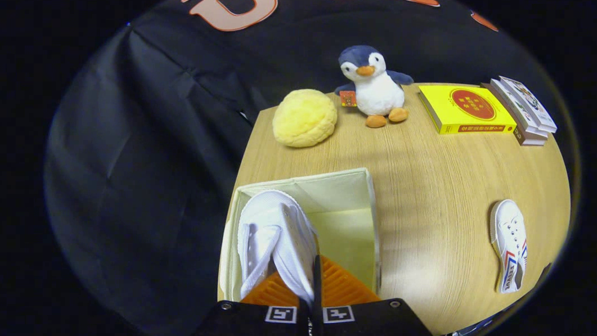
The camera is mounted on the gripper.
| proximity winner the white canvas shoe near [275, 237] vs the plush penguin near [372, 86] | The white canvas shoe. |
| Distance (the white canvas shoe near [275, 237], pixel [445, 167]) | 36 cm. |
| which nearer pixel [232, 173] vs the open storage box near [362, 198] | The open storage box near [362, 198]. |
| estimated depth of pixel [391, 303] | 5 cm. |
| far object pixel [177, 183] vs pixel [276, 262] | Pixel [177, 183]. |
